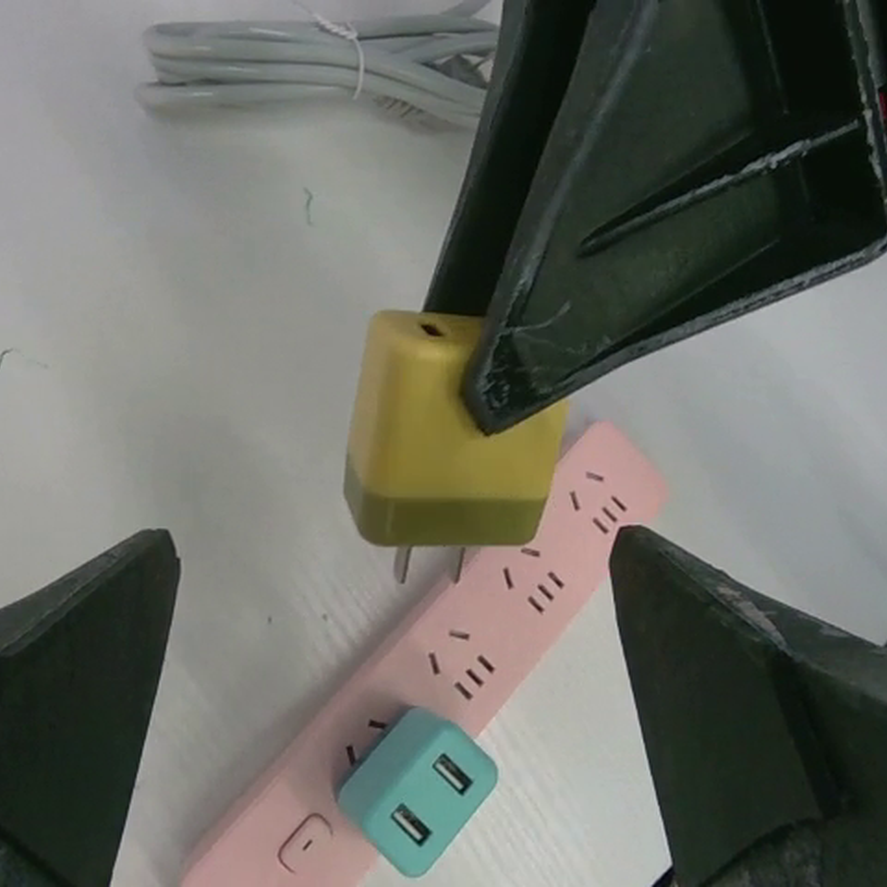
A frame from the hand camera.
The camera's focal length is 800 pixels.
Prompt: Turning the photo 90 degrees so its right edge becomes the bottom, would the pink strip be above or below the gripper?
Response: Below

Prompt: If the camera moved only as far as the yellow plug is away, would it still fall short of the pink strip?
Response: Yes

